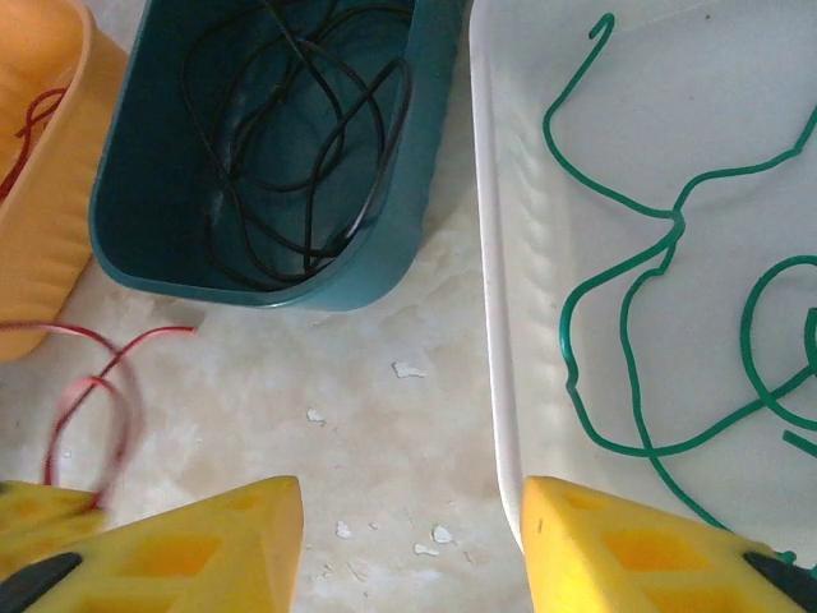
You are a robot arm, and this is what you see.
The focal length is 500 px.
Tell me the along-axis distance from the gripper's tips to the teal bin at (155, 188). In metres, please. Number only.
0.196

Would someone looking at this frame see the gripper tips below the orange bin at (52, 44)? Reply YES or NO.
YES.

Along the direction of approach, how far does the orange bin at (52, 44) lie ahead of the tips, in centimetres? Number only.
34.3

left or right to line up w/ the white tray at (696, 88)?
right

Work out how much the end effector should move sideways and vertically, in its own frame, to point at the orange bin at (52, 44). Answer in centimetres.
left by 25.8, up by 9.1

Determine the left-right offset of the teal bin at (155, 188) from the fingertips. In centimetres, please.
left by 13.3

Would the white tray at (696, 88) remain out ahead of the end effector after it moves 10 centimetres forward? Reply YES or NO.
YES.

